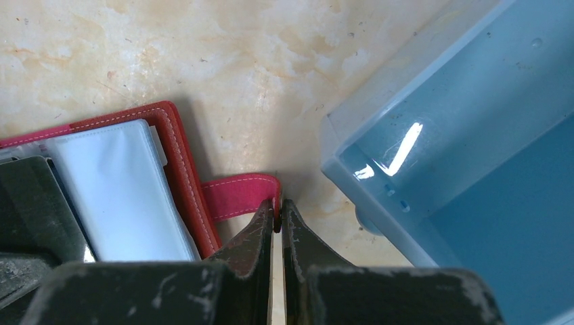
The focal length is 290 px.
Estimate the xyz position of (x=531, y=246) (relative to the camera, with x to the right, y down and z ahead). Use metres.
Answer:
(0.080, 0.027, 0.095)

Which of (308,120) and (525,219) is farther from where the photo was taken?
(308,120)

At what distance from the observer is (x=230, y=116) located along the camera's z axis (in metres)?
0.139

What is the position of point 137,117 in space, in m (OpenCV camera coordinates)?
(-0.069, -0.022, 0.134)

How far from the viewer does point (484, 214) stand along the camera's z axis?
120mm

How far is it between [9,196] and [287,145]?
0.449 feet

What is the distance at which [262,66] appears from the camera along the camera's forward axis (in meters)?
0.131

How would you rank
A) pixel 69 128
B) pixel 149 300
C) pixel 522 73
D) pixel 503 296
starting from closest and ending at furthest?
pixel 149 300
pixel 503 296
pixel 522 73
pixel 69 128

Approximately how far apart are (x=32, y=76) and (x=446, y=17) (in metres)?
0.188

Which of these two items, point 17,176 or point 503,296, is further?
point 17,176

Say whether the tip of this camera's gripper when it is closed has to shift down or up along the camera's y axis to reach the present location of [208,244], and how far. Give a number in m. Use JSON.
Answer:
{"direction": "down", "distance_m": 0.021}

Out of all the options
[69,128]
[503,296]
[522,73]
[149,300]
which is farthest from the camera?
[69,128]

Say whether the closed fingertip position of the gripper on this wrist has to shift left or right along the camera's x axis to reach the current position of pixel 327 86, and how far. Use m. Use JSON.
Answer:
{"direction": "right", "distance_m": 0.022}

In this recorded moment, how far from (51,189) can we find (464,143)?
0.652ft

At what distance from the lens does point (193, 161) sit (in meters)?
0.141

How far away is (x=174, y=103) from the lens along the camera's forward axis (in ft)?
0.454

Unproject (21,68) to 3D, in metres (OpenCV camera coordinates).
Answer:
(-0.127, -0.046, 0.138)

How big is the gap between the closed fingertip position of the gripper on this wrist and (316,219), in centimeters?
2.1

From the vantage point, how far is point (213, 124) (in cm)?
14.0

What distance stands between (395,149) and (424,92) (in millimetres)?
27

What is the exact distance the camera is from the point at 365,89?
12.4 cm

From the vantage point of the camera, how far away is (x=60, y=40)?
133 millimetres

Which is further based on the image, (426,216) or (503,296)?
(426,216)

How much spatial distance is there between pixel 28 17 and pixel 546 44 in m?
0.223

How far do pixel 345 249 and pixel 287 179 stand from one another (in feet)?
0.165

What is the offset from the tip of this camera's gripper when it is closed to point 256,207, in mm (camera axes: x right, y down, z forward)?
(-12, 2, 1)

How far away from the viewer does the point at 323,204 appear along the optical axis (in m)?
0.149
